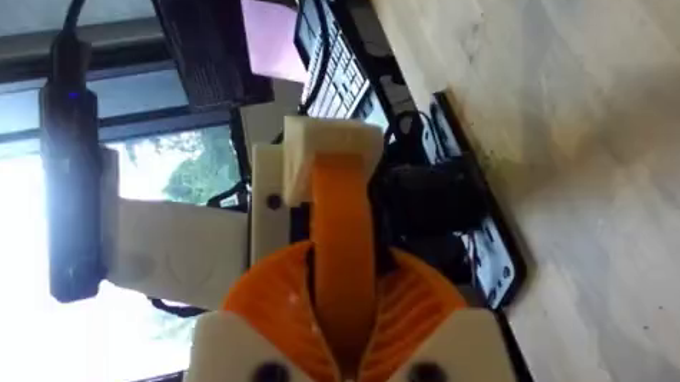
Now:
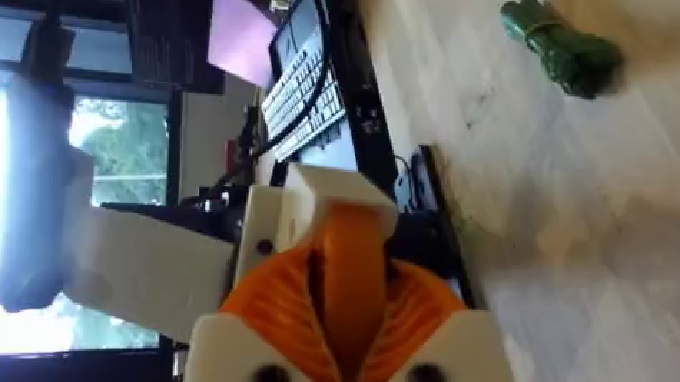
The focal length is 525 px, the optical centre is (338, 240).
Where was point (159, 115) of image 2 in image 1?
[227, 136]
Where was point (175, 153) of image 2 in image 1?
[245, 168]
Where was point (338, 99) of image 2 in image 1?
[360, 72]
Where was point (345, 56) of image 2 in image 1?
[357, 28]
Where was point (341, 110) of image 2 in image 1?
[365, 82]
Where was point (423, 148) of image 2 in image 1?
[438, 96]
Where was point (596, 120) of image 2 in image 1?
[573, 14]
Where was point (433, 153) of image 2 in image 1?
[448, 99]
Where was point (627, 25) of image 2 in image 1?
out of view
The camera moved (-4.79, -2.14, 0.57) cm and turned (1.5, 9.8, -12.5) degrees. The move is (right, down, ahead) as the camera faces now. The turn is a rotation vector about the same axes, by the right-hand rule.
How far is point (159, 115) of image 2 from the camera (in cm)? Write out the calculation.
Same point in image 1: (227, 136)
Lens distortion: small
Without the rotation = (227, 136) rotated by (-1.5, -9.8, 12.5) degrees = (156, 113)
Shift in x = 156 − 159 = -3 px, too small to triangulate
Depth by eye ≈ 355.2 cm
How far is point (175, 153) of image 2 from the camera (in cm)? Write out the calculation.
Same point in image 1: (245, 168)
Lens distortion: small
Without the rotation = (245, 168) rotated by (-1.5, -9.8, 12.5) degrees = (167, 150)
Shift in x = 167 − 175 = -8 px, too small to triangulate
Depth by eye ≈ 334.8 cm
